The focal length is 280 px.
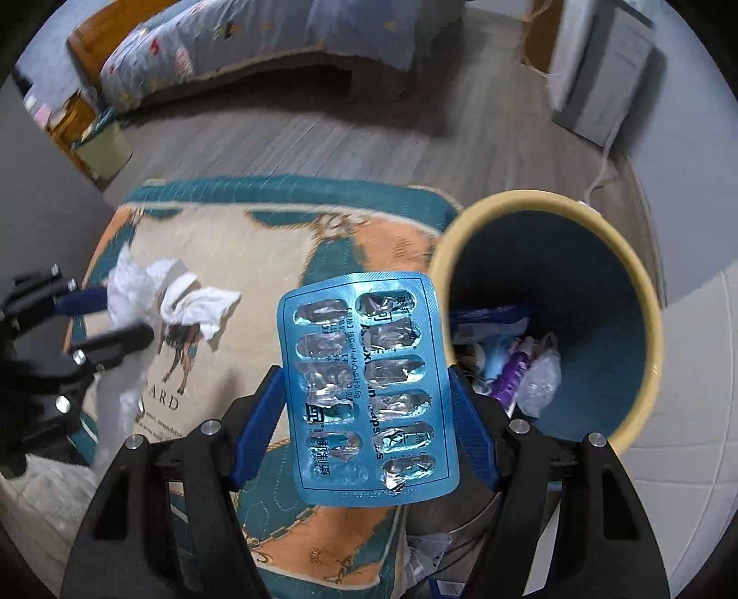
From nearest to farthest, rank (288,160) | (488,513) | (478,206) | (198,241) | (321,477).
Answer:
1. (321,477)
2. (478,206)
3. (198,241)
4. (488,513)
5. (288,160)

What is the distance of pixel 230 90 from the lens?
0.889 meters

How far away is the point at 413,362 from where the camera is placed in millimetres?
105

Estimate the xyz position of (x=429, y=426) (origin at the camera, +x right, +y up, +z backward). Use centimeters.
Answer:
(2.4, -4.7, -9.9)

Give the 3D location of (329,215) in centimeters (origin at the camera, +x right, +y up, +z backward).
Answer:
(-3.4, 8.0, -25.3)

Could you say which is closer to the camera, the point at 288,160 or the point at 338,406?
the point at 338,406

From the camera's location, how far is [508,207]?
0.227m

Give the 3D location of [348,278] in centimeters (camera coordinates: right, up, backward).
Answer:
(-0.7, 0.9, -11.4)

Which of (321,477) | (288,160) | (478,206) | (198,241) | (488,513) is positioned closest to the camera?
(321,477)

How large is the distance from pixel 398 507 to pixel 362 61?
91.1cm

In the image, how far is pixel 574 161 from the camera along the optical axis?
59.7cm

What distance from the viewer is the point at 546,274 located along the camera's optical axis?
0.982ft

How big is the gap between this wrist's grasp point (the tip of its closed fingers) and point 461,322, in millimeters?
267

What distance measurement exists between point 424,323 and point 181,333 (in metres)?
0.249

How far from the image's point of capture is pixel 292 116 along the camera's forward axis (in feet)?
2.391

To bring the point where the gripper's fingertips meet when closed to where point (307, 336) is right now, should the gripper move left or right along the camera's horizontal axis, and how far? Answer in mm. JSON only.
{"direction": "left", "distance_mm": 24}

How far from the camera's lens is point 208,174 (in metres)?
0.666

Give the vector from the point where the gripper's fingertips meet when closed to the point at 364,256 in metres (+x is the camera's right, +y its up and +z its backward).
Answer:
(-0.002, 0.075, -0.110)

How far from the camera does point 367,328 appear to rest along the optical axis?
109 millimetres

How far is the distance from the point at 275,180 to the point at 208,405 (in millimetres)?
237

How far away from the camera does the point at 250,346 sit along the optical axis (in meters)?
0.229

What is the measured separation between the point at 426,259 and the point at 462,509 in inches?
15.62

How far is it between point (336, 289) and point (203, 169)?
32.85 inches

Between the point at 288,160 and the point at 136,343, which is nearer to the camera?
the point at 136,343

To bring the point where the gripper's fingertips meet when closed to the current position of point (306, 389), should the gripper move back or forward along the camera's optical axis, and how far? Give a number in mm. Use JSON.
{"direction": "back", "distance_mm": 23}

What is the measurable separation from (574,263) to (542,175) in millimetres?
477

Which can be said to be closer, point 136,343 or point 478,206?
point 136,343
